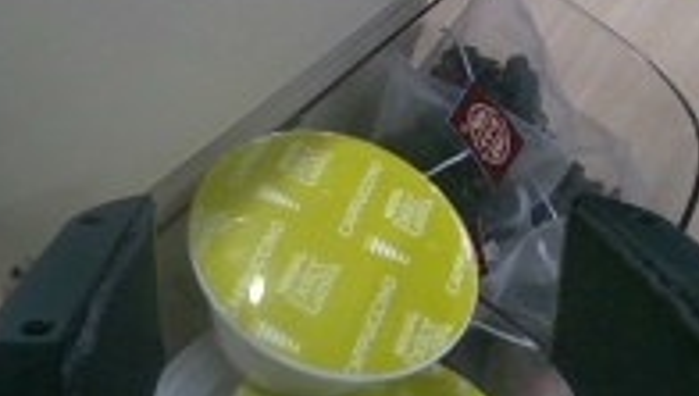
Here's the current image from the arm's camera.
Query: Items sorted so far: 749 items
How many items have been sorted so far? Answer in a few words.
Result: 749 items
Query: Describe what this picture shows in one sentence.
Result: A round pod with a yellow-green lid printed with the word cappuccino sits between two dark gripper jaws, with mesh tea bags in a clear container behind it.
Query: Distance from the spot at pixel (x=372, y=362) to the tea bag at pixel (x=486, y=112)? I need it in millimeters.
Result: My estimate is 88 mm.
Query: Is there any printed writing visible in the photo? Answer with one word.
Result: Yes
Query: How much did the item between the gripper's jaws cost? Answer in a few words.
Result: Can't tell from the photo.
